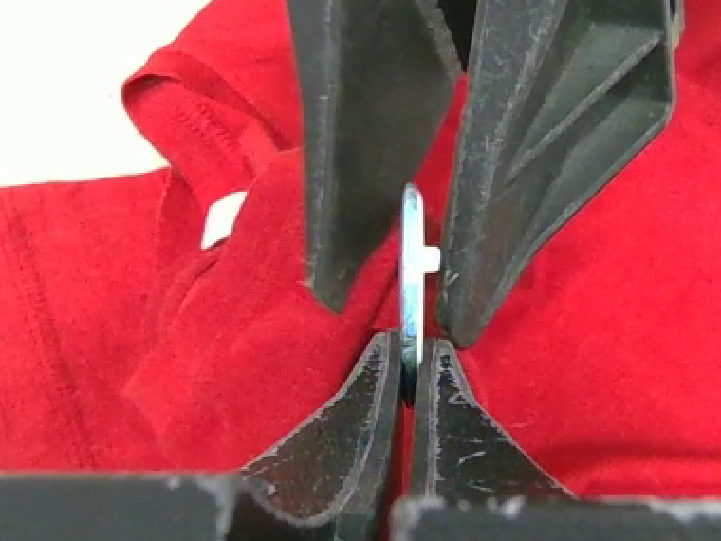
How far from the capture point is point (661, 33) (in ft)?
0.495

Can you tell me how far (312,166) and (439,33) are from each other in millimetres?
52

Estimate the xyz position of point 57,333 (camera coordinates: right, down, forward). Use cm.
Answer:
(-11.1, 2.3, 28.9)

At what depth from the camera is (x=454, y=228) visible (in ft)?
0.477

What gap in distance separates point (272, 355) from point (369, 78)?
8.0 centimetres

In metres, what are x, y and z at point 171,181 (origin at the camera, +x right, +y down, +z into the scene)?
(-0.075, -0.036, 0.310)

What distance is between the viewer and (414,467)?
0.277 feet

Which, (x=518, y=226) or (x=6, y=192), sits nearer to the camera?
(x=518, y=226)

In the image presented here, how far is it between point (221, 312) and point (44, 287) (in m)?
0.112

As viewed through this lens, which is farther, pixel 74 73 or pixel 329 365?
pixel 74 73

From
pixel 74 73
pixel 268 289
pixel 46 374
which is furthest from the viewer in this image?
pixel 74 73

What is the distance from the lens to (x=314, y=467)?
8.5 cm

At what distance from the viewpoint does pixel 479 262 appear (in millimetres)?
145

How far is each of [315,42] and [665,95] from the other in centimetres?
7.9

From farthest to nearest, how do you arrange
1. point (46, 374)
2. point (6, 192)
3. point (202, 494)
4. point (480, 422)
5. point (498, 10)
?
point (6, 192)
point (46, 374)
point (498, 10)
point (480, 422)
point (202, 494)

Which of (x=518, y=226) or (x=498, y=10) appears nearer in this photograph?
(x=498, y=10)

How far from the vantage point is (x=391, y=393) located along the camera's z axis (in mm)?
111

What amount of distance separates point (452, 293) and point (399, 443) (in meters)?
0.055

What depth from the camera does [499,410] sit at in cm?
30.1

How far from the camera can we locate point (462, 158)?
0.467ft

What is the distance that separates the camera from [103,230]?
1.001 feet

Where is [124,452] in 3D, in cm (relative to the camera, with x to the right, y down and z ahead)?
(-8.4, 6.6, 27.9)

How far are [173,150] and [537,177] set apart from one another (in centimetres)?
19.5
